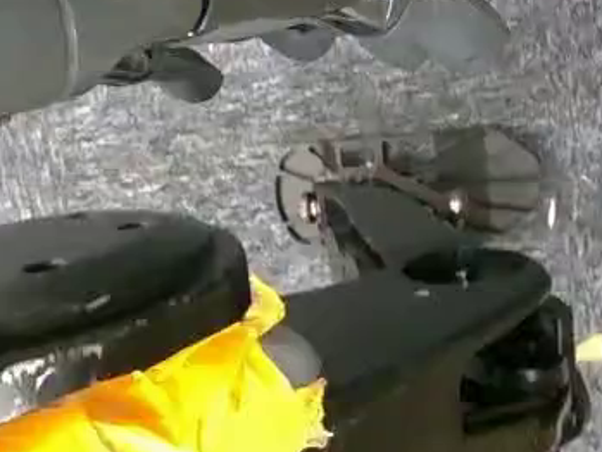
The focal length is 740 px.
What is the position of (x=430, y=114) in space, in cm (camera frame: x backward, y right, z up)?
(-59.0, 10.3, 8.8)

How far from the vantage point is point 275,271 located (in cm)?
67.1

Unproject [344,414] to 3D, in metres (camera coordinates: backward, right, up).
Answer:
(-0.169, 0.010, -0.043)

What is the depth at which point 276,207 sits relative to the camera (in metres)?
0.66

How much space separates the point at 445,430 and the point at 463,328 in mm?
28

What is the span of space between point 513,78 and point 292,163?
192mm

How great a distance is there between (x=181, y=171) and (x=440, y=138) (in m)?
0.24

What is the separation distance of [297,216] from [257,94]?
0.11 meters

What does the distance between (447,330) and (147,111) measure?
52.1 cm

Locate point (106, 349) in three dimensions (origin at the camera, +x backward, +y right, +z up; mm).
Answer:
(-131, -34, -22)

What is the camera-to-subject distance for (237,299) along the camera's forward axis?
15.6 centimetres

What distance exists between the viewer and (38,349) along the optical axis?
12.6 cm

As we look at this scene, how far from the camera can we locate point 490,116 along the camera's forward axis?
57.3 cm

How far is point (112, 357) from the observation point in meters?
0.13

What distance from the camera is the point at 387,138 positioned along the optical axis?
0.60m

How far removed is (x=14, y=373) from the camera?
123mm

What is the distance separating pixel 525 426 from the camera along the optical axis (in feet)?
0.72
